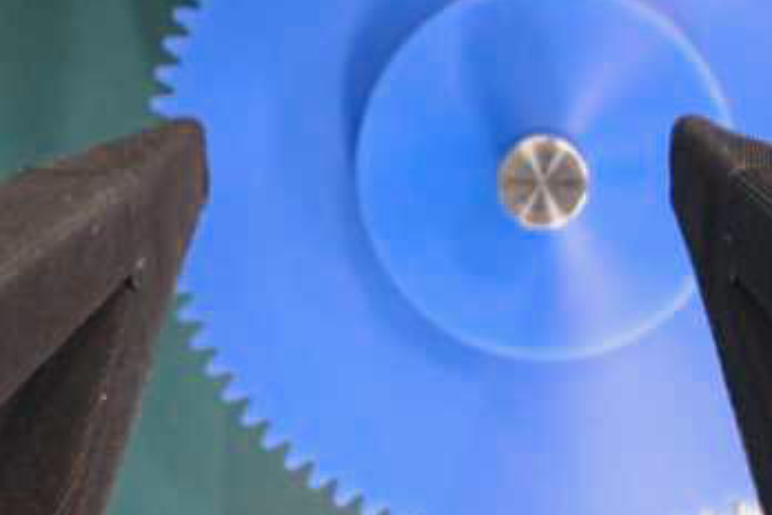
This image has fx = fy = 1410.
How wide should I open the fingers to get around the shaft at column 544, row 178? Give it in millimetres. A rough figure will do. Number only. 12
